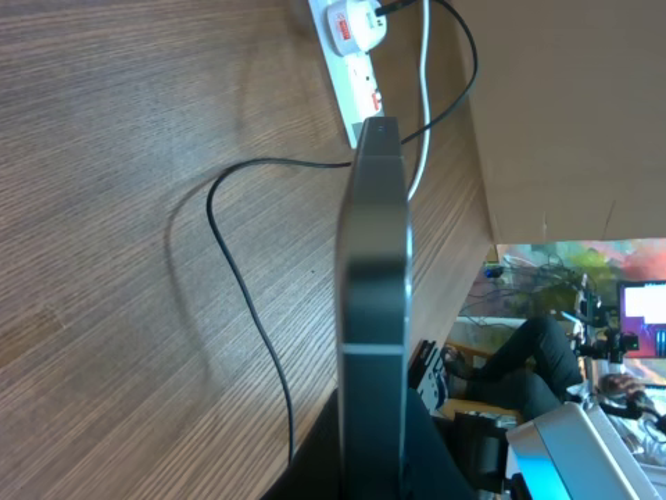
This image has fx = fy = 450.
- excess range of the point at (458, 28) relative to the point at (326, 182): 30.9 centimetres.
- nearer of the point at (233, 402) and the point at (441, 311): The point at (233, 402).
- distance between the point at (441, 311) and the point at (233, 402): 44.1 centimetres.
